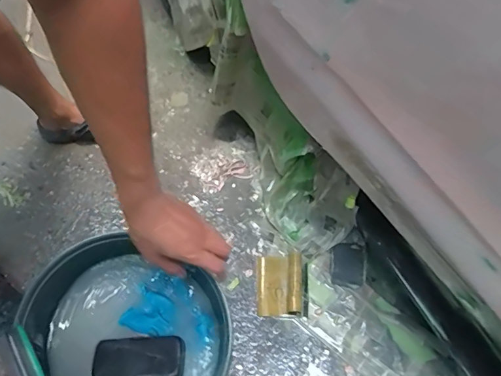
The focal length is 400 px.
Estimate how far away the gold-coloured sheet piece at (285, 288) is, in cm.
90.2
